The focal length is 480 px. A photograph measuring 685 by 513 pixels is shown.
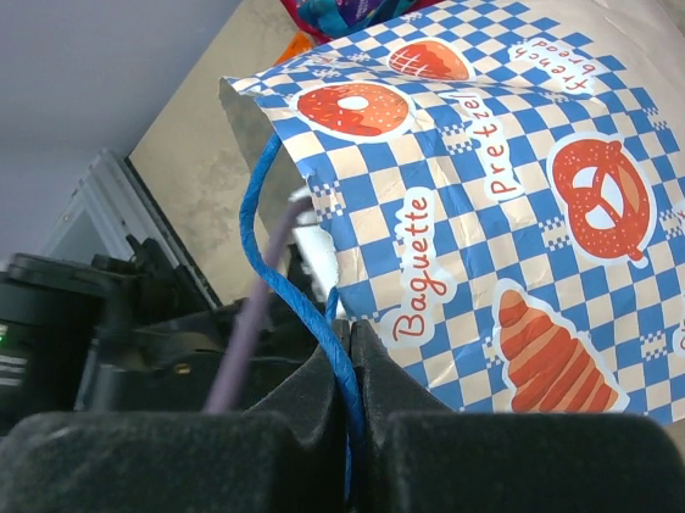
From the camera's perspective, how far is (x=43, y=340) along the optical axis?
22.1 centimetres

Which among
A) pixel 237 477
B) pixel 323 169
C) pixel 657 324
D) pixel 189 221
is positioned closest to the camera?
pixel 237 477

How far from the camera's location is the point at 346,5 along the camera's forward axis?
48.4cm

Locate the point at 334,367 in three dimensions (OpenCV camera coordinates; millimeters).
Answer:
(-2, 24, 101)

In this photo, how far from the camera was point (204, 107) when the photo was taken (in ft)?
2.208

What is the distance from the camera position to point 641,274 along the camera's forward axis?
0.593 ft

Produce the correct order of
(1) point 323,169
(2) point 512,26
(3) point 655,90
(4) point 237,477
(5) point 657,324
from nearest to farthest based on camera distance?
(4) point 237,477 < (1) point 323,169 < (5) point 657,324 < (3) point 655,90 < (2) point 512,26

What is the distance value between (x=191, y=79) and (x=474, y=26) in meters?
0.554

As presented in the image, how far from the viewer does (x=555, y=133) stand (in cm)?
18.7

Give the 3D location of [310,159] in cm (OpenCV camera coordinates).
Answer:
(-1.1, -3.2, 16.0)

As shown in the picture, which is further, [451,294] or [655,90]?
[655,90]

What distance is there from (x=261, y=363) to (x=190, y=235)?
1.577ft

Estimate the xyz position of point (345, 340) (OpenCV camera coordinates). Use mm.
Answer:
(1, 21, 121)

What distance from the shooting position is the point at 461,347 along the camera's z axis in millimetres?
164

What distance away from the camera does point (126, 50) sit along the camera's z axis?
662 mm

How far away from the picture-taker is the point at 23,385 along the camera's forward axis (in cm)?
21.7

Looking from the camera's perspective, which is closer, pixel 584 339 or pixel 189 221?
pixel 584 339

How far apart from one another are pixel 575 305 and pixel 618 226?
1.48 inches

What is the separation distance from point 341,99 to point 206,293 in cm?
47.1

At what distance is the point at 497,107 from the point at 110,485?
0.620ft

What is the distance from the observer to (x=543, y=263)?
17.2 cm

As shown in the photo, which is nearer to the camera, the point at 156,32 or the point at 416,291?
the point at 416,291

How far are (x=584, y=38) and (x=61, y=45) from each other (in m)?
0.629
